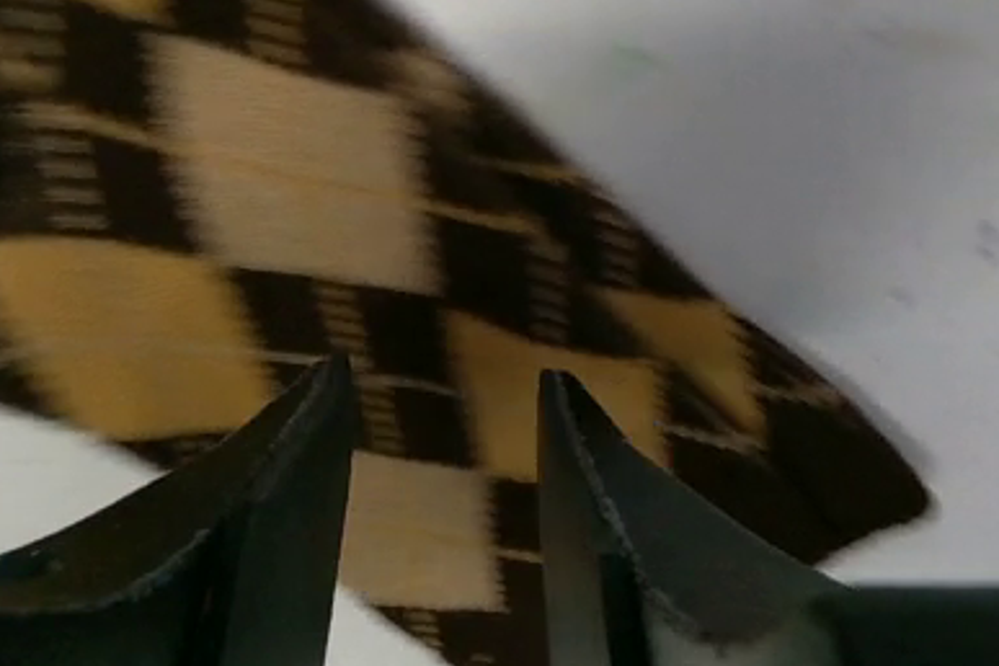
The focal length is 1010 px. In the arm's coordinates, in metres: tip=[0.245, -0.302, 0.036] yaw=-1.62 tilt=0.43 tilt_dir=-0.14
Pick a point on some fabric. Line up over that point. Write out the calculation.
Fabric: pixel (70, 130)
Where the gripper would land: (444, 321)
Error right in the picture ≈ -0.056 m
Error up in the picture ≈ 0.033 m
Picture right, in the arm's axes = (cos(yaw), sin(yaw)) = (cos(-1.62), sin(-1.62)) = (-0.049, -0.999)
Picture up, in the arm's axes = (-sin(yaw), cos(yaw)) = (0.999, -0.049)
Move = error right × picture right + error up × picture up = -0.056 × (-0.049, -0.999) + 0.033 × (0.999, -0.049) = (0.036, 0.054) m
Target = tip + move = (0.245, -0.302) + (0.036, 0.054) = (0.281, -0.248) m
Length of the move = √(0.036² + 0.054²) = 0.065 m
Lined up to begin with (within 0.02 m)? 0.065 ≥ 0.02, so no
